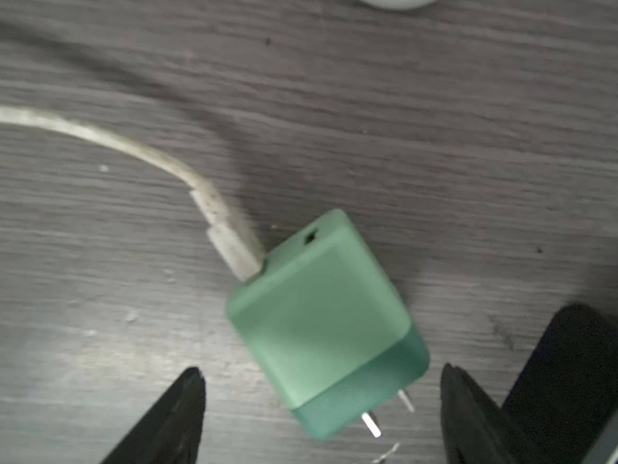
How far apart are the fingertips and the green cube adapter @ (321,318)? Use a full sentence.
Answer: The green cube adapter @ (321,318) is located 1.8 cm from the end effector's fingertips.
